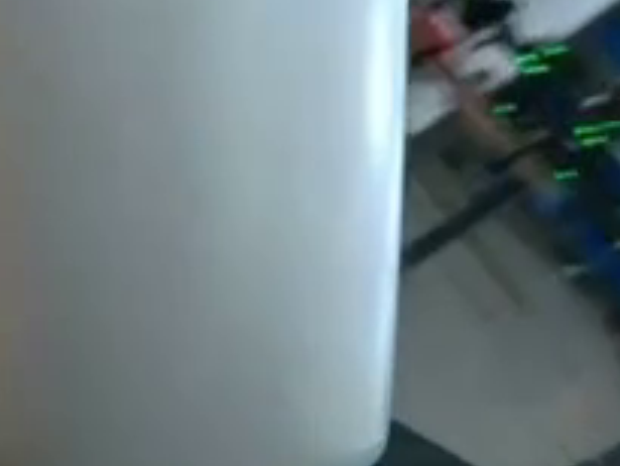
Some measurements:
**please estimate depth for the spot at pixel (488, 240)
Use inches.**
Approx. 202.8 in.

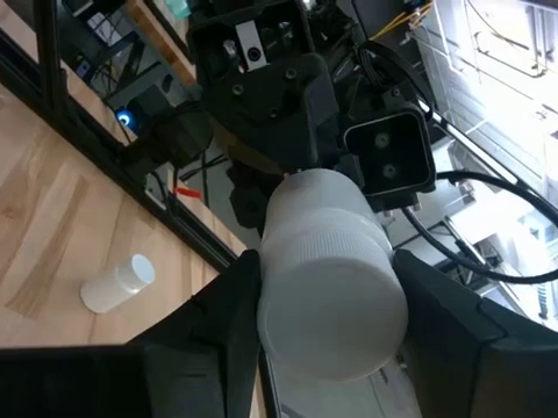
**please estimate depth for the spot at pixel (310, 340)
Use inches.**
Approx. 3.5 in.

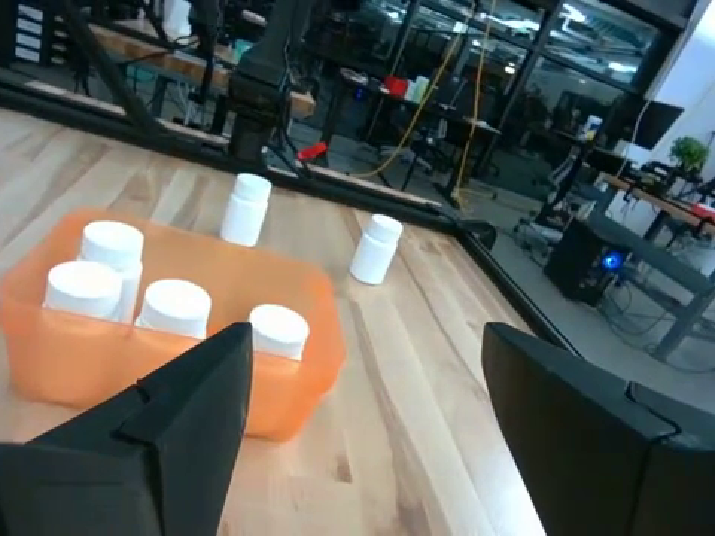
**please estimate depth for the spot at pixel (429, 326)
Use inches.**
Approx. 19.7 in.

